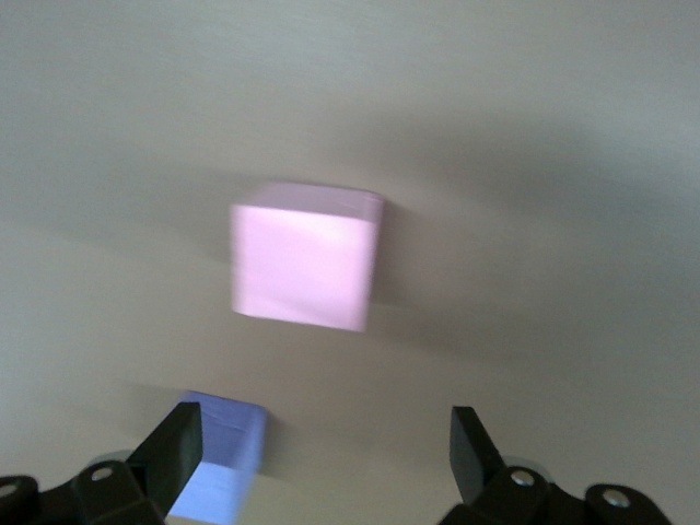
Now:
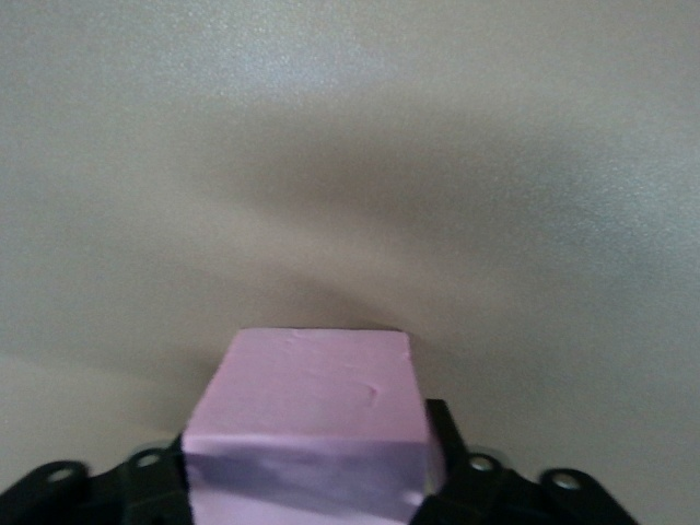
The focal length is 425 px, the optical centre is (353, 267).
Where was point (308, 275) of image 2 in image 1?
[338, 154]
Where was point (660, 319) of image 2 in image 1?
[574, 174]
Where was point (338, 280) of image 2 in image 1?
[356, 157]
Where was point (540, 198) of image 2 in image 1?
[481, 92]
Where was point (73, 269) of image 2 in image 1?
[197, 160]
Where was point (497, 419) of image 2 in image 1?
[468, 254]
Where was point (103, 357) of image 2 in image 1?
[213, 219]
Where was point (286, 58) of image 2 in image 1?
[318, 15]
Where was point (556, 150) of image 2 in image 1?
[488, 59]
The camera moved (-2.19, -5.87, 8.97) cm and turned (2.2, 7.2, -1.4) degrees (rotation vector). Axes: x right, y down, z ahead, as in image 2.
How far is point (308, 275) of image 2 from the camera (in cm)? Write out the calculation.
In image 1: (338, 154)
Lens distortion: small
With the camera's turn undone = (338, 154) rotated by (-2.2, -7.2, 1.4) degrees = (287, 169)
Parallax in y = 169 - 275 = -106 px
Pixels from centre = 169 - 267 = -98 px
Depth = (focal length · move down - pixels from centre · move ahead) / parallax = (425 · (-5.87) - (-98) · 8.97) / (-106) = (-2494.75 - (-879.06)) / (-106) = -1615.69 / (-106) = 15.2 cm
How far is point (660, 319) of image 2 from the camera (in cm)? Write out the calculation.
In image 1: (574, 174)
Lens distortion: small
With the camera's turn undone = (574, 174) rotated by (-2.2, -7.2, 1.4) degrees = (511, 200)
Parallax in x = 511 - 660 = -149 px
Pixels from centre = 511 - 353 = 158 px
Depth = (focal length · move right - pixels from centre · move ahead) / parallax = (425 · (-2.19) - 158 · 8.97) / (-149) = (-930.75 - 1417.26) / (-149) = -2348.01 / (-149) = 15.8 cm
